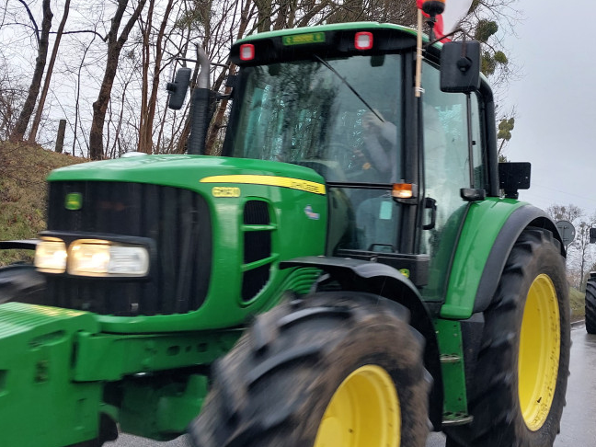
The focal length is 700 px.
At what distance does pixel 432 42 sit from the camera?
3.62 m

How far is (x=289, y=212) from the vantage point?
130 inches

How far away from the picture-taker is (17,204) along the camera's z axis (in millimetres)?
11892

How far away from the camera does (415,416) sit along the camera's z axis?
296cm

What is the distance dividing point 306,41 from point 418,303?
1592mm

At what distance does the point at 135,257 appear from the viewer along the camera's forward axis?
291cm

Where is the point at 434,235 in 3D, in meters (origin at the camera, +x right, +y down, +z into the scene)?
(0.77, 0.07, 3.90)

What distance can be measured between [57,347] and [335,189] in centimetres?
162

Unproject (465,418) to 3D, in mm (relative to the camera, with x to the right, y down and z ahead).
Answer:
(886, 1024, 3676)

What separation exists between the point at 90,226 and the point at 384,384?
1398 millimetres

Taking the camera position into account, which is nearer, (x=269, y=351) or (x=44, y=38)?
(x=269, y=351)

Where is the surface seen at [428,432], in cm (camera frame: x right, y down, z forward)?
(57, 91, 305)

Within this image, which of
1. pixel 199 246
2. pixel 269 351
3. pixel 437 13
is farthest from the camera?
pixel 437 13

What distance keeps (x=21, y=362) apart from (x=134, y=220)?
0.71 meters

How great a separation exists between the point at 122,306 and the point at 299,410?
3.01ft

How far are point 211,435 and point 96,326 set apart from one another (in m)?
0.68

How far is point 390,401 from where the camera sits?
2933 millimetres

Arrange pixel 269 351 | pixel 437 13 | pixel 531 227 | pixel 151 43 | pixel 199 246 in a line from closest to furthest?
pixel 269 351 < pixel 199 246 < pixel 437 13 < pixel 531 227 < pixel 151 43

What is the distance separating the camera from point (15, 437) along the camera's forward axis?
8.26 ft

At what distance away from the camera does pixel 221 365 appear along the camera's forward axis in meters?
2.56

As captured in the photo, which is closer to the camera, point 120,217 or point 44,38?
point 120,217

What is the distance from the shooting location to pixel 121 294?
2.90 meters

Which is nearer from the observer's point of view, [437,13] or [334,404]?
[334,404]
